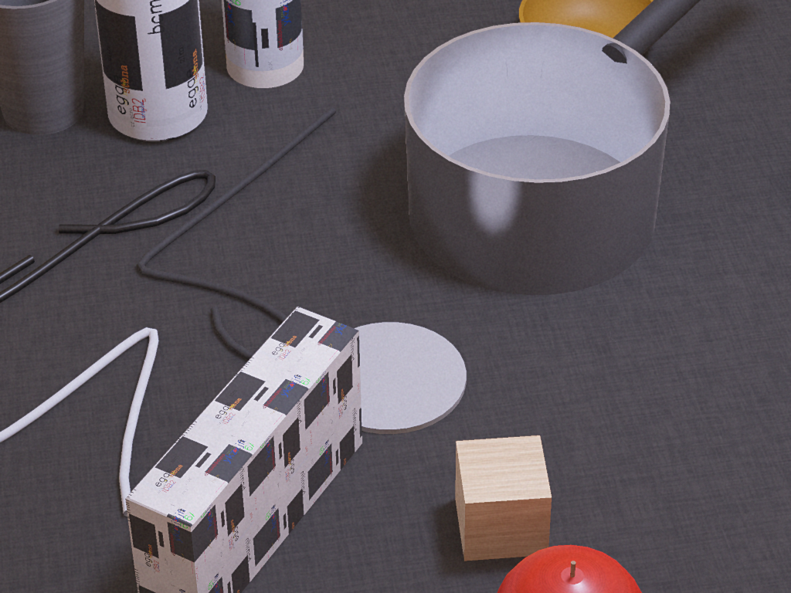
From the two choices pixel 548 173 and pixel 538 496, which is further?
pixel 548 173

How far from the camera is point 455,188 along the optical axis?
1.366m

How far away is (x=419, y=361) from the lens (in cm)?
135.2

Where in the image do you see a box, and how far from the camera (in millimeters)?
[250, 462], 1173 millimeters

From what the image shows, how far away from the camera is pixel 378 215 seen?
1.464m

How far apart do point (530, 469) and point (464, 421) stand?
0.104m

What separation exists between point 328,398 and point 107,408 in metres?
0.166

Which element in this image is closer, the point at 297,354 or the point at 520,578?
the point at 520,578

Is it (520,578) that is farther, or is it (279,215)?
(279,215)

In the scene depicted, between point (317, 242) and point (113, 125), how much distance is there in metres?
0.189

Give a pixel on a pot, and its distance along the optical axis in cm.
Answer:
(538, 131), 151.8 cm

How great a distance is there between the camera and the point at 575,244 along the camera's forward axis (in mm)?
1377

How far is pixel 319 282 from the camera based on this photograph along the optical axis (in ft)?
4.640

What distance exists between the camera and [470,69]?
1471 millimetres

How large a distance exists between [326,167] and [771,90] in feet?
1.072

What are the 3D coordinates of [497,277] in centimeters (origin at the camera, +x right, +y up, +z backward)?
(6.5, 1.2, -139.8)

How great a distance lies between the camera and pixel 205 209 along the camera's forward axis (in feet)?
4.794

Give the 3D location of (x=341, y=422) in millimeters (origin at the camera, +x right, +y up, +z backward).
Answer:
(-32, -73, -1266)

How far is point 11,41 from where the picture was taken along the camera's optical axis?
1.469 meters
